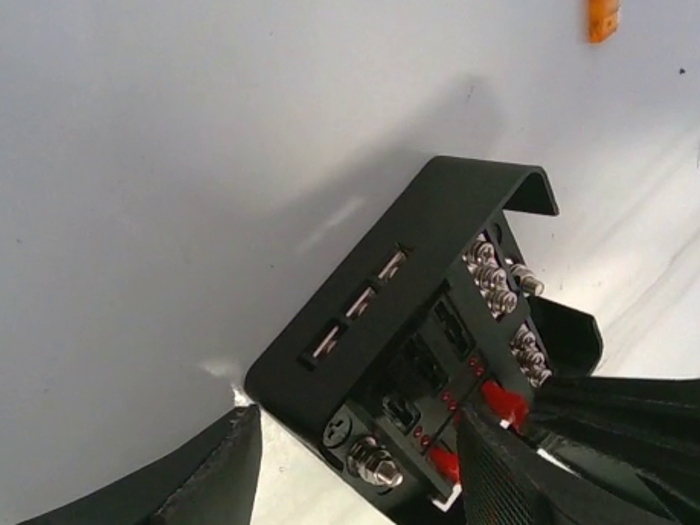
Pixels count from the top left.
What lateral offset do the fingertips have to make up to be aligned with the tiny orange plastic fuse at pixel (607, 11)?
88 mm right

What's the remaining forward stroke to the tiny orange plastic fuse at pixel (607, 11)?
127 mm

